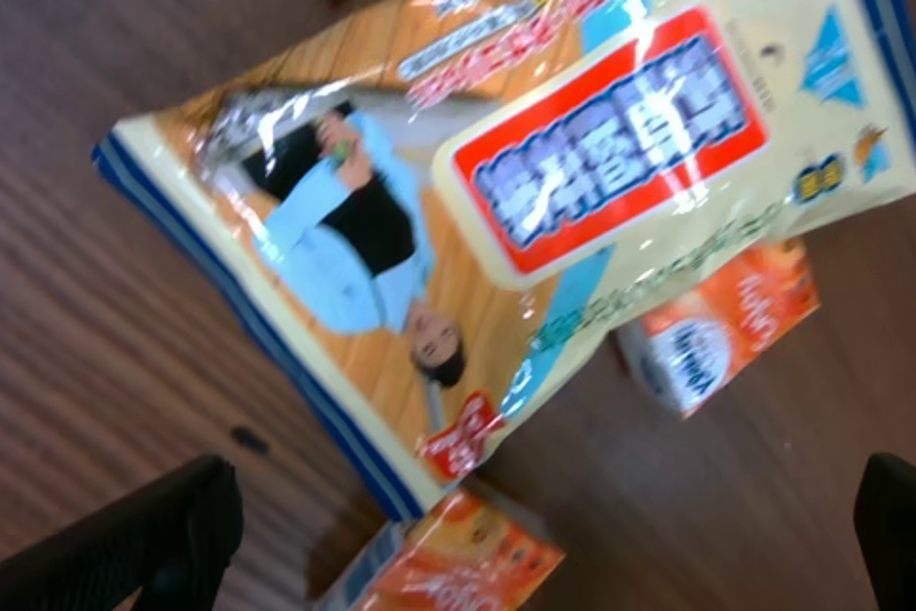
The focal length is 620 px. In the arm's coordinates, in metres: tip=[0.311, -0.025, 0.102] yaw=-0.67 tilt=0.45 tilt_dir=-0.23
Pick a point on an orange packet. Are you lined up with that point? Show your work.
Orange packet: at (468, 560)
Spot straight below the gripper: (421, 311)
Error right in the picture: about 0.012 m
Error up in the picture: about -0.088 m
Picture right, in the arm's axes = (cos(yaw), sin(yaw)) = (cos(-0.67), sin(-0.67)) = (0.784, -0.621)
Picture up, in the arm's axes = (-sin(yaw), cos(yaw)) = (0.621, 0.784)
Move = error right * picture right + error up * picture up = 0.012 * (0.784, -0.621) + (-0.088) * (0.621, 0.784) = (-0.045, -0.076) m
Target = tip + move = (0.311, -0.025) + (-0.045, -0.076) = (0.266, -0.101) m
Length of the move = sqrt((-0.045)^2 + (-0.076)^2) = 0.088 m
Lined up (within 0.02 m)? 0.088 >= 0.02, so no
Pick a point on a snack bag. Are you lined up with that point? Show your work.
Snack bag: at (634, 98)
Spot straight below the gripper: (421, 311)
Error right in the picture: about 0.059 m
Error up in the picture: about 0.058 m
Picture right, in the arm's axes = (cos(yaw), sin(yaw)) = (cos(-0.67), sin(-0.67)) = (0.784, -0.621)
Picture up, in the arm's axes = (-sin(yaw), cos(yaw)) = (0.621, 0.784)
Move = error right * picture right + error up * picture up = 0.059 * (0.784, -0.621) + 0.058 * (0.621, 0.784) = (0.082, 0.009) m
Target = tip + move = (0.311, -0.025) + (0.082, 0.009) = (0.393, -0.016) m
Length of the move = sqrt(0.082^2 + 0.009^2) = 0.082 m
Lined up (within 0.02 m)? 0.082 >= 0.02, so no
